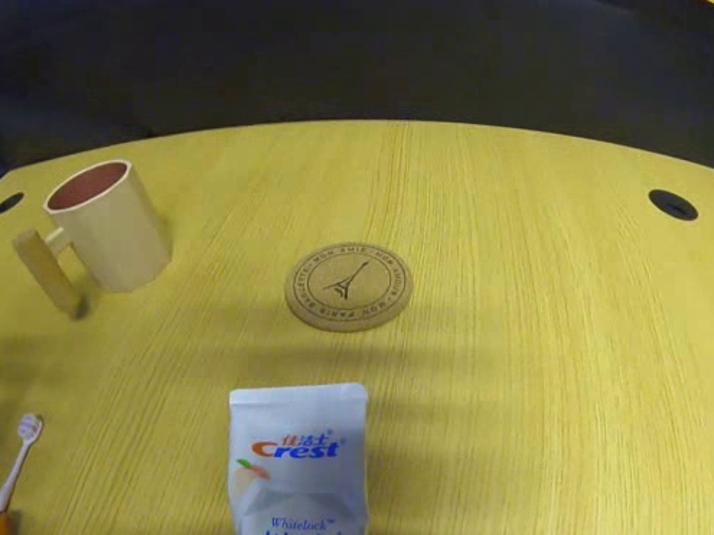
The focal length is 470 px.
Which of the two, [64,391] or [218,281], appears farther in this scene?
[218,281]

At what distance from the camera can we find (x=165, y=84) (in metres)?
0.54

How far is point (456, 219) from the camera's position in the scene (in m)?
0.39

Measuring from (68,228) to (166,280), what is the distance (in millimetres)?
95

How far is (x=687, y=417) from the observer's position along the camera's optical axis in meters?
0.23

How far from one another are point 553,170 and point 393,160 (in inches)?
6.59

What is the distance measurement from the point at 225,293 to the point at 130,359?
0.09 metres

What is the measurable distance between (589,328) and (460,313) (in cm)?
9.0

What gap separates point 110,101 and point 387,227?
0.47m

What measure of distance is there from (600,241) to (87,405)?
42.1cm

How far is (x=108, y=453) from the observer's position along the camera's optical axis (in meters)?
0.23

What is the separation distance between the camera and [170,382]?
274 mm

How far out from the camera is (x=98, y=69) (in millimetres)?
503

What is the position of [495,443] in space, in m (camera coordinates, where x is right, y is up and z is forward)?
(0.077, -0.102, 0.226)

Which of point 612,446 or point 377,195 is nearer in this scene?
point 612,446

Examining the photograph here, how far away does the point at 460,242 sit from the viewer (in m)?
0.36

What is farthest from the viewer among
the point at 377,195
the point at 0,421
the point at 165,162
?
the point at 165,162

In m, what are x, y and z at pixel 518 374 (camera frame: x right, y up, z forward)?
(0.098, -0.067, 0.261)

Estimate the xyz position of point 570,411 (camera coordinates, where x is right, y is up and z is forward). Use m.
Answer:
(0.126, -0.086, 0.238)

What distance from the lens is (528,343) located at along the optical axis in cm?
27.8

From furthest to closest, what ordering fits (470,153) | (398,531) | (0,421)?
1. (470,153)
2. (0,421)
3. (398,531)

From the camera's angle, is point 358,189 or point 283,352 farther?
point 358,189

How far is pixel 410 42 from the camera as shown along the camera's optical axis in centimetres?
46.5
